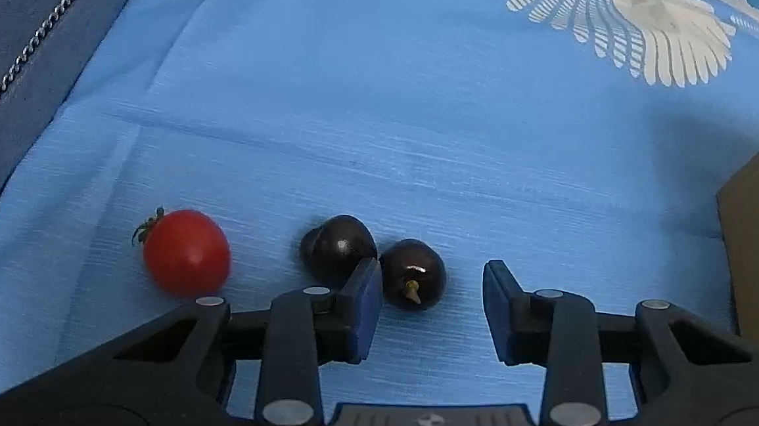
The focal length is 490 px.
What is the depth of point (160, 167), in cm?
18.5
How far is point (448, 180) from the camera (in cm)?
21.4
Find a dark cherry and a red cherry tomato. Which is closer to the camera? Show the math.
Dark cherry: pixel (413, 270), depth ≈ 16.8 cm
Red cherry tomato: pixel (183, 246), depth ≈ 14.6 cm
Comparison: 14.6 < 16.8
Answer: red cherry tomato
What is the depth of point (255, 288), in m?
0.17
